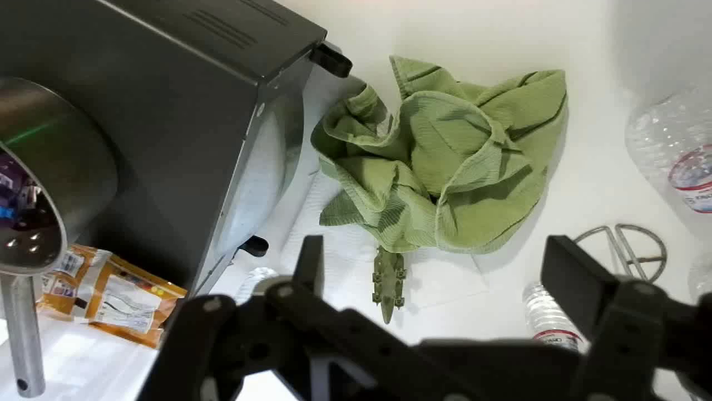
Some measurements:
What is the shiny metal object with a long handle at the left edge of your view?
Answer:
It is a metal pot with a long handle.
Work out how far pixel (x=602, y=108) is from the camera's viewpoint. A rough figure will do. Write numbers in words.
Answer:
seventeen inches
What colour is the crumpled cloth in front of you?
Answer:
Green
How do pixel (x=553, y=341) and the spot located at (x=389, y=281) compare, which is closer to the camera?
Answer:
pixel (x=553, y=341)
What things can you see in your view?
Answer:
I can see a crumpled cloth, a metal pot, a dark boxy appliance, an orange packet, clear plastic bottles, a small bumpy green object, a round metal wire item and the black gripper.
